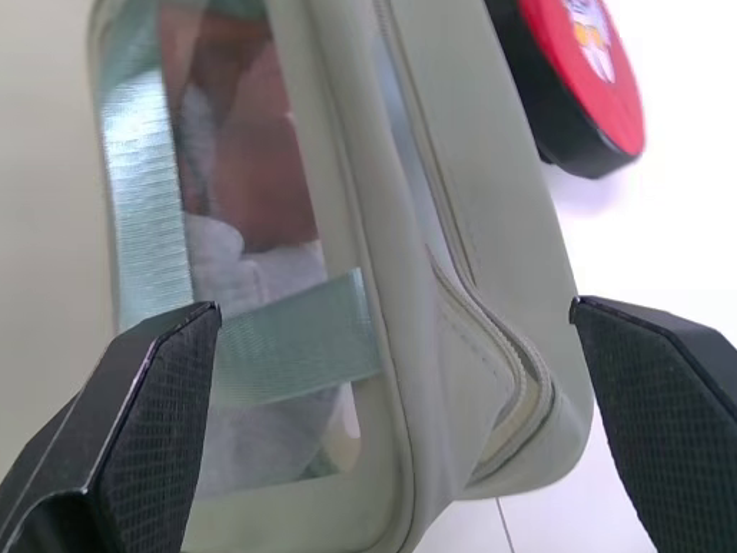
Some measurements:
1. Need the camera-distance difference: the surface at (616, 101) minus the surface at (503, 394).
Approximately 13.1 inches.
2. Need the camera-distance difference: the surface at (574, 0) minus the surface at (337, 378).
Approximately 13.0 inches.
3. Which of these two is further from the camera: the surface at (345, 20), the surface at (584, 152)?
The surface at (584, 152).
4. Tell me how far into the scene the pouch @ (361, 275) sits, measured from the camera.
Approximately 4.5 inches.
5. How far is the surface at (474, 449) away from the pouch @ (361, 275)?
Approximately 1.7 inches.
6. How far off is the surface at (474, 449) from whoever took this picture?
Approximately 4.7 inches.
